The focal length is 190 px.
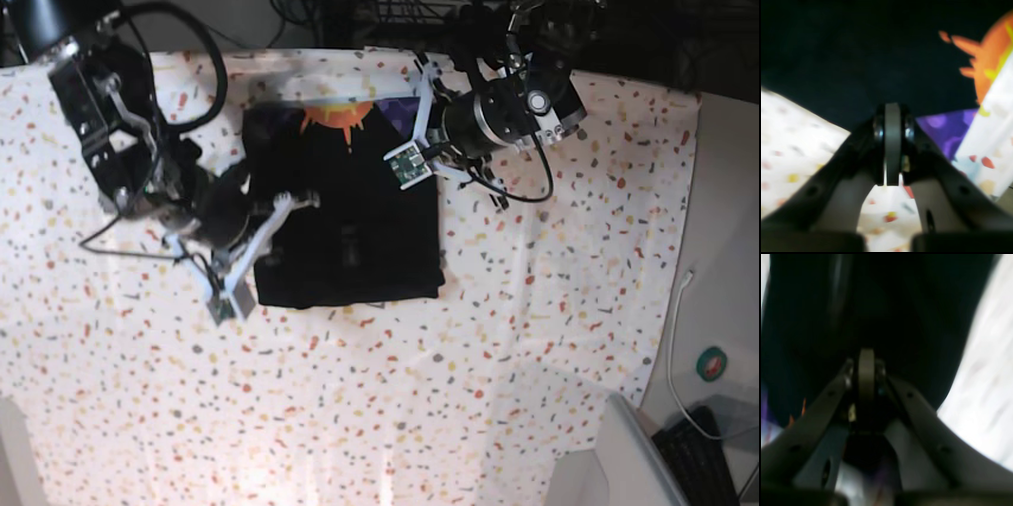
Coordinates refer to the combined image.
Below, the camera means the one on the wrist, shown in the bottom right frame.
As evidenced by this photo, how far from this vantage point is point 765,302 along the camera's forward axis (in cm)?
21.9

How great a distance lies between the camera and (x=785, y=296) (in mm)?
211

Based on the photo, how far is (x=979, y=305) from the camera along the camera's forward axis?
17.0 centimetres

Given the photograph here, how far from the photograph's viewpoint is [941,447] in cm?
5.9

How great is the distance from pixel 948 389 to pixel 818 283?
0.17 meters

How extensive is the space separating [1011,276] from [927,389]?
0.11m

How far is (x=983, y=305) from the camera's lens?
0.17 m

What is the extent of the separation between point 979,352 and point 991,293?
0.05 meters

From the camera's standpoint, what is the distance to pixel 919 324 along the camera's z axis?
172 millimetres

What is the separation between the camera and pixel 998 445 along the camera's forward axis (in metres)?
0.18

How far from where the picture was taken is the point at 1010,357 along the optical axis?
17.0 cm

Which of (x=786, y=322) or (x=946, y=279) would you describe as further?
(x=786, y=322)

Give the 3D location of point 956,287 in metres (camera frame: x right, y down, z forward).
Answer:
(0.060, -0.081, 0.172)

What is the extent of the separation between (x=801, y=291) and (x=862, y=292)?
77 mm

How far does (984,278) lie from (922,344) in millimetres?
73

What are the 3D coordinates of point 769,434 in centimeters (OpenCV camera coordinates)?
(-15.1, 7.0, 23.3)

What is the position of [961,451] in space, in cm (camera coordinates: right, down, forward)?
(2.2, 2.1, 5.8)

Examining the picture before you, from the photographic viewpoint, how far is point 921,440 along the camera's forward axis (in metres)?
0.06

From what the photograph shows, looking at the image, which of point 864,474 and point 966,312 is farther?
point 864,474

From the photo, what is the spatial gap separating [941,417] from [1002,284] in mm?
124
